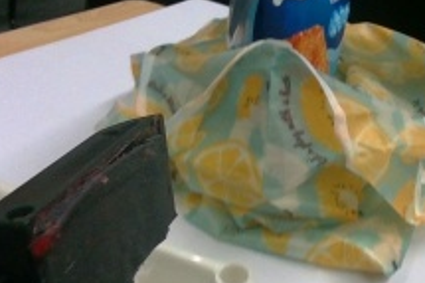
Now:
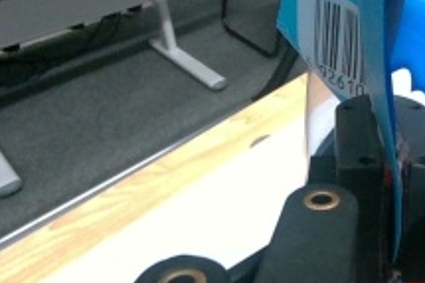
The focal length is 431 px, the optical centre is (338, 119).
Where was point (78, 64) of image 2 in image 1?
out of view
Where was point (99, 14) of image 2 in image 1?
out of view
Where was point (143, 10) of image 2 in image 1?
out of view
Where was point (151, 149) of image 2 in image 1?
out of view
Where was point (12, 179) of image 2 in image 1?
out of view
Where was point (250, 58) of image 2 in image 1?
hidden
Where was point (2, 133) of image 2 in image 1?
out of view
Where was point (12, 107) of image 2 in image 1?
out of view
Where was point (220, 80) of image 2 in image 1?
hidden
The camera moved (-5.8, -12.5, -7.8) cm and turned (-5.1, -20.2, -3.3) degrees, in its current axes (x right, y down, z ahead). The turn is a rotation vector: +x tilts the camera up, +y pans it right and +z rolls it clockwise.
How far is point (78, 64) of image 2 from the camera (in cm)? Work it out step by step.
Same point in image 1: out of view, so can't triangulate
Depth by eye ≈ 178.6 cm
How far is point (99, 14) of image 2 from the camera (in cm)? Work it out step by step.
Same point in image 1: out of view, so can't triangulate
Depth by eye ≈ 160.5 cm
